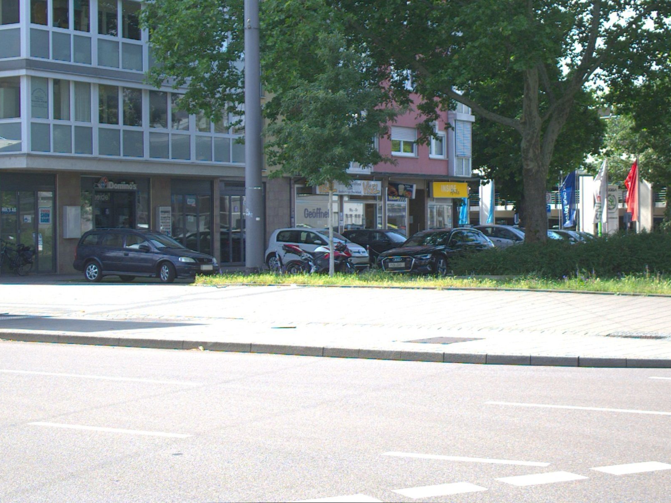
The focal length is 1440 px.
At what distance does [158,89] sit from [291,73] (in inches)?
434

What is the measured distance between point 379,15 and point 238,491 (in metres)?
33.0

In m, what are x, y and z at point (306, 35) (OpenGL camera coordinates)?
(-0.75, 5.49, -36.74)

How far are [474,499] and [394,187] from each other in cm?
5434

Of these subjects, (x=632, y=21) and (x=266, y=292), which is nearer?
(x=266, y=292)

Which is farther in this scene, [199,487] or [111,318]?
[111,318]

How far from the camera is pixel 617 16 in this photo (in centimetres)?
4427

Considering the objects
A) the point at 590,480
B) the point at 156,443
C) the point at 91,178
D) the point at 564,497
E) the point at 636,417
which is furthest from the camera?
the point at 91,178

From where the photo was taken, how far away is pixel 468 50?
40.9 metres

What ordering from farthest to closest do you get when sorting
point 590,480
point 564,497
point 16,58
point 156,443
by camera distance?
point 16,58, point 156,443, point 590,480, point 564,497

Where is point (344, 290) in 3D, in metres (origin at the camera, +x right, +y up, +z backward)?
(0.18, -0.79, -29.29)

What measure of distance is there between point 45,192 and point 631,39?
65.0ft

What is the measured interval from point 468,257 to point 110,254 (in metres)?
10.1

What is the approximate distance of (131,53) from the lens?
45.3 m

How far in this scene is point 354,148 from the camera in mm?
32748

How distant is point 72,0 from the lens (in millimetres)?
44888

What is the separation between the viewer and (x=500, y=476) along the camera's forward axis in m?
8.36

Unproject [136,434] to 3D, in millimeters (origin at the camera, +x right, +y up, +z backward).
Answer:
(-1414, -1292, -10168)

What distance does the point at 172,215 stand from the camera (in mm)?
48875

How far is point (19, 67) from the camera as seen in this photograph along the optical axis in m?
42.2

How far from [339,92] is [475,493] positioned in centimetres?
2590

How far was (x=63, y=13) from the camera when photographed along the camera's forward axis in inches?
1676

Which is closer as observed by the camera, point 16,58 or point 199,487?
point 199,487
